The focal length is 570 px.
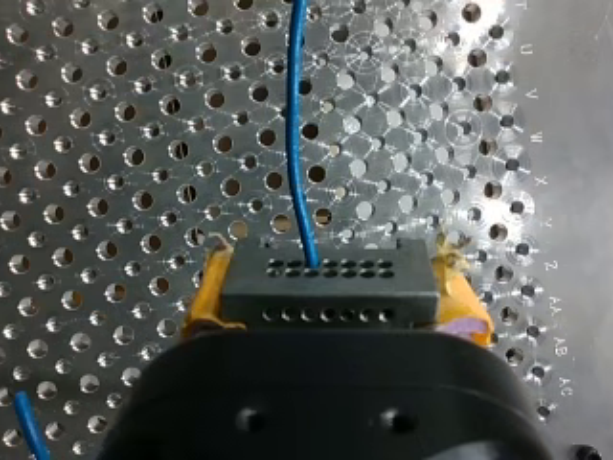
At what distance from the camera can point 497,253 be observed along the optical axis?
268 mm

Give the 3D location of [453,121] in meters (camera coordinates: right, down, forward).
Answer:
(0.068, -0.050, 0.263)

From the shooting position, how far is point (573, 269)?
0.883 ft

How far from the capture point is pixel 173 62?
0.855 ft

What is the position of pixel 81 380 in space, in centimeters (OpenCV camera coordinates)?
(-10.5, 7.0, 27.3)

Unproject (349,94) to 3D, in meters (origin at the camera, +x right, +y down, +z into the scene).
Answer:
(0.020, -0.062, 0.262)

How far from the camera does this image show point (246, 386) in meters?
0.076

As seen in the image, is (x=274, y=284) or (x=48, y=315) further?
(x=48, y=315)

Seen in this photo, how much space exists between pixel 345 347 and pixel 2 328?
0.240 meters

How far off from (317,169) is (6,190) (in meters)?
0.140

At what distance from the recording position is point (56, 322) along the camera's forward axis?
27.3 cm

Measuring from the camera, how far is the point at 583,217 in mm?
267

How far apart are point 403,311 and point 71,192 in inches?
8.09

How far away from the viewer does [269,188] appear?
26.6cm

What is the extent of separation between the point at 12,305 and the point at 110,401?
63mm

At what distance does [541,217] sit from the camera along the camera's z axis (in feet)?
0.876

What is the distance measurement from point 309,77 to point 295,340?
19.7 centimetres

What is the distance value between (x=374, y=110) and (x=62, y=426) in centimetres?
20.8

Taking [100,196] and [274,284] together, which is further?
[100,196]

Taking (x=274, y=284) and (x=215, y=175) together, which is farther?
(x=215, y=175)

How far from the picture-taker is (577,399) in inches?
10.78
